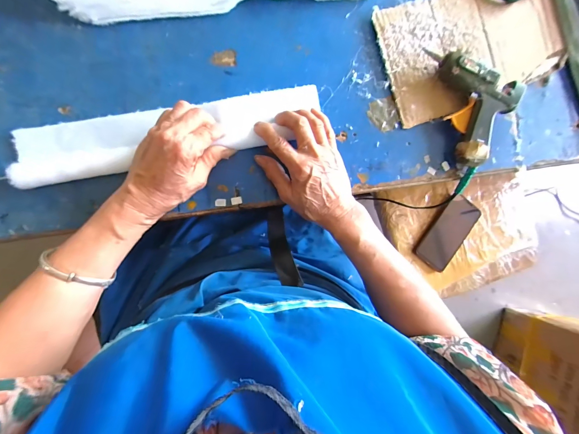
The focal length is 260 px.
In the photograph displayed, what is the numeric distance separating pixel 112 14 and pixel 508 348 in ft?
5.001

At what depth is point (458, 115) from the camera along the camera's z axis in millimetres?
337

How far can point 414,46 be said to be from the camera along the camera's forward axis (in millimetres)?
337

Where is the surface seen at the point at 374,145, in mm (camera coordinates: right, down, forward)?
(110, -92, 342)

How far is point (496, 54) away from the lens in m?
0.353

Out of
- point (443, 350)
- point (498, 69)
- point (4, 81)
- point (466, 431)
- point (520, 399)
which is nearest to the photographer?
point (466, 431)

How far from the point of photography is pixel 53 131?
28.4 centimetres

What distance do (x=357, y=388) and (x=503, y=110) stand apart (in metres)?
0.370

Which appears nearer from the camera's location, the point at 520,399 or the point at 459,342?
the point at 520,399

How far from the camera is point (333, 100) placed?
33.0 centimetres

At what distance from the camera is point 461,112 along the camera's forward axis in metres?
0.338

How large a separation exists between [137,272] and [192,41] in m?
0.317

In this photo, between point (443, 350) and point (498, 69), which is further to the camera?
point (498, 69)

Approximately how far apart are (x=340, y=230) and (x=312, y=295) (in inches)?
3.30

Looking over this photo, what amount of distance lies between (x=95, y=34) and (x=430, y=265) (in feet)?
2.174

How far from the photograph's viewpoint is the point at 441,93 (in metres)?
0.343

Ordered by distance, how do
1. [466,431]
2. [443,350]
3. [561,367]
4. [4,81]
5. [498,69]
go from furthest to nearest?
[561,367] → [498,69] → [4,81] → [443,350] → [466,431]

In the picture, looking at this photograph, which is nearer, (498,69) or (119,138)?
(119,138)

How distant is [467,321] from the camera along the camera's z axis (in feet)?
3.508

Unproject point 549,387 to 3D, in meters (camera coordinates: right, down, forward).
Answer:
(0.872, 0.571, 0.886)

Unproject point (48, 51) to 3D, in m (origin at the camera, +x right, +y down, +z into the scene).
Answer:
(-0.256, -0.176, 0.281)

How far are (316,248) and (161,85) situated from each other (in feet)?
0.936

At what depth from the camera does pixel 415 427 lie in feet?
0.485
